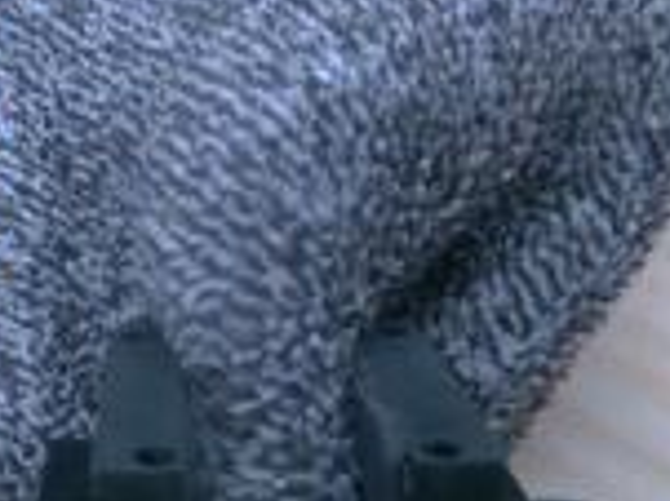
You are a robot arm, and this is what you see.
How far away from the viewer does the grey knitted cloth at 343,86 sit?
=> 93 millimeters
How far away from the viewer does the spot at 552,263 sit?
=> 105 millimeters
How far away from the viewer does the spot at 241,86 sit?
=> 94 millimeters
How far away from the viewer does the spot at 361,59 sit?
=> 94 millimeters
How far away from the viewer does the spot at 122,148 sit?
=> 105 millimeters
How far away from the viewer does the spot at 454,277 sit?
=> 103 millimeters
